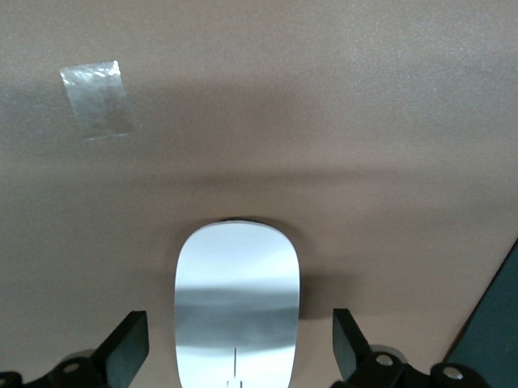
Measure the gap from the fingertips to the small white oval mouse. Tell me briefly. Around 2.9 centimetres to the small white oval mouse.
